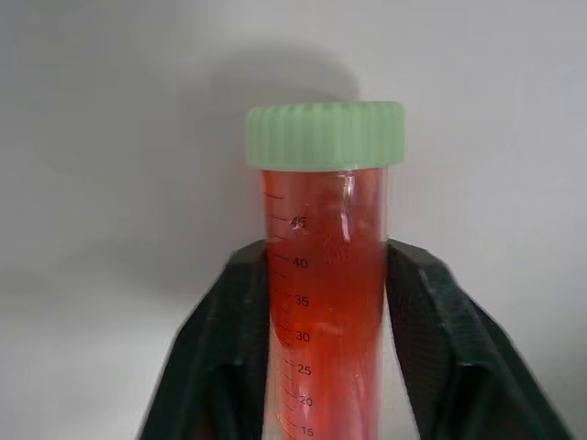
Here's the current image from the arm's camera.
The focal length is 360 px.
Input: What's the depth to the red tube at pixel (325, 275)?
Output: around 85 mm
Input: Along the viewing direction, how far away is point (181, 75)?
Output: around 92 mm
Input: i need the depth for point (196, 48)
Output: around 90 mm
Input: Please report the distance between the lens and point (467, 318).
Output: around 67 mm
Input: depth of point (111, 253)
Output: around 103 mm
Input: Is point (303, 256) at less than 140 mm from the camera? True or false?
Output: true
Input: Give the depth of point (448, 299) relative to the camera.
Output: around 70 mm
